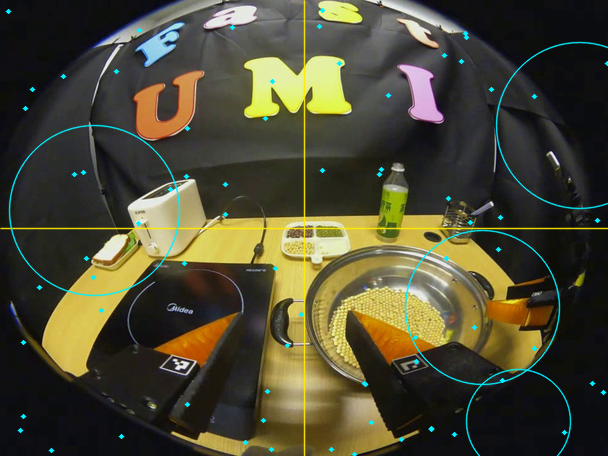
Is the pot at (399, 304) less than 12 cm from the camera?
no
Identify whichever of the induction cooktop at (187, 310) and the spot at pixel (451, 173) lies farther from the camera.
spot at pixel (451, 173)
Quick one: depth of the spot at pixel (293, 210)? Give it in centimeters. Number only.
67.1
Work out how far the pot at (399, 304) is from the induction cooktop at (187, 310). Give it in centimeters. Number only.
31.8
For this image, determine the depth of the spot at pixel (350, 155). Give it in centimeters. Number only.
60.1
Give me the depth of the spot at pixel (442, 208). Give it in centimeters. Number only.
66.4
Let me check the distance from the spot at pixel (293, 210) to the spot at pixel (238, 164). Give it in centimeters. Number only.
25.0
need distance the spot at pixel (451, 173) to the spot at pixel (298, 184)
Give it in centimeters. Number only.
58.9
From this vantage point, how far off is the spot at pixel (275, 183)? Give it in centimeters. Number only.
62.4
